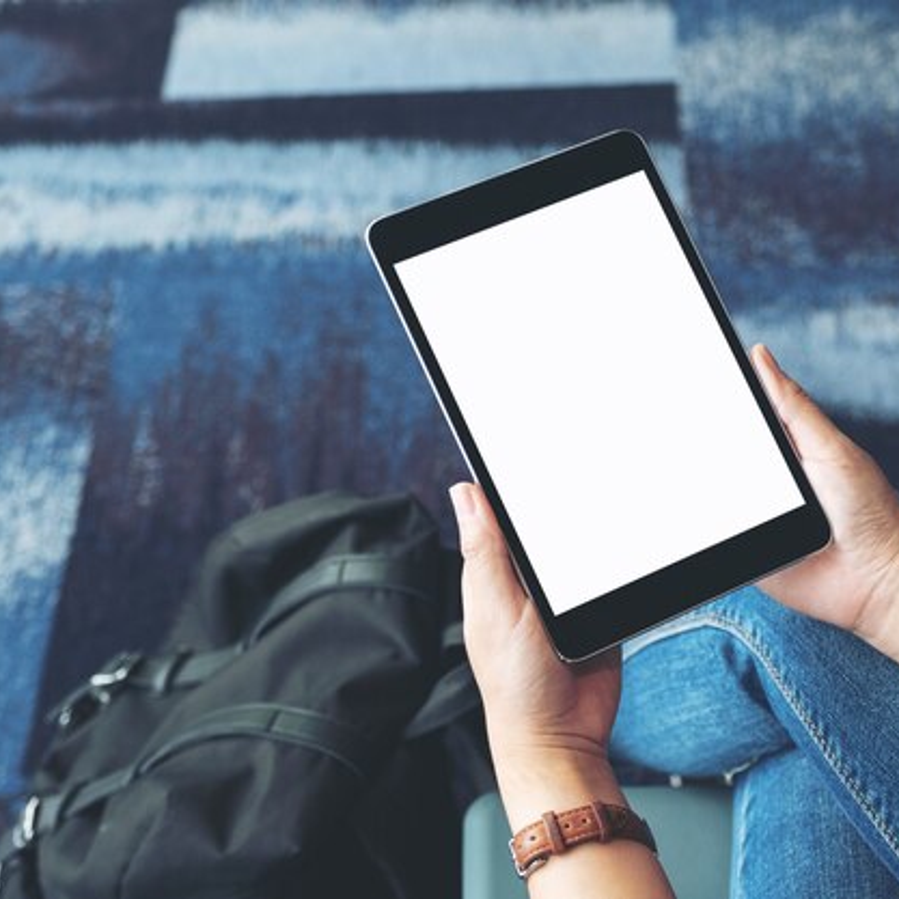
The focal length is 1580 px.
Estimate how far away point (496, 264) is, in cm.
68.4
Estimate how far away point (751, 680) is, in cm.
69.7
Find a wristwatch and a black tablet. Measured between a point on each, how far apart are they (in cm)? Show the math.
Wristwatch: pixel (576, 833), depth ~ 62.5 cm
Black tablet: pixel (596, 391), depth ~ 68.6 cm
Offset across the image ~ 17.8 cm
Depth offset = 68.6 - 62.5 = 6.1 cm
Straight-line distance = sqrt(offset across the image**2 + depth offset**2) = sqrt(17.8**2 + 6.1**2) = 18.8 cm
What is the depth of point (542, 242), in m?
0.69
